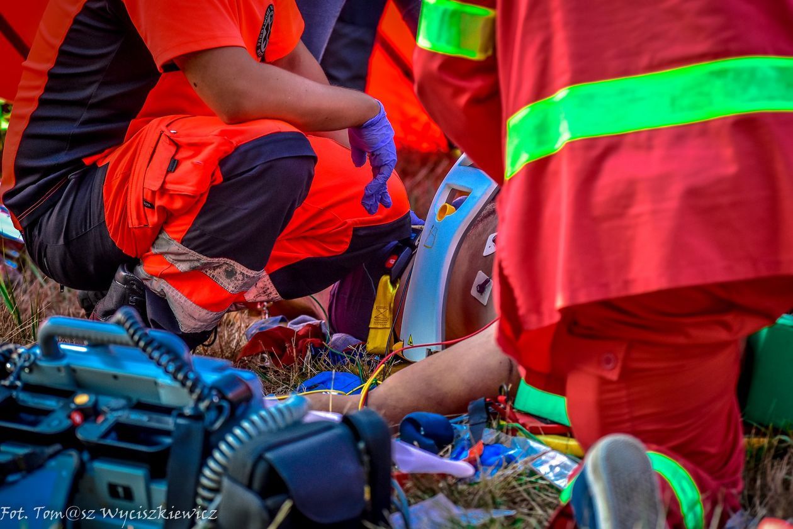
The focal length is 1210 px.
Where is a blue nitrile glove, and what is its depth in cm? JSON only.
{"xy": [377, 158], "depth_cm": 227.7}
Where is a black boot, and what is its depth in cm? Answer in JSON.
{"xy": [118, 295], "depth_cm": 213.5}
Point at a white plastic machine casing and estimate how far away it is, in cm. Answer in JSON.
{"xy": [441, 256], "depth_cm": 211.1}
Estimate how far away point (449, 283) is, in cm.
209.0
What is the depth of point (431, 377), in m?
1.900
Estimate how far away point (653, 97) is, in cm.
142.6
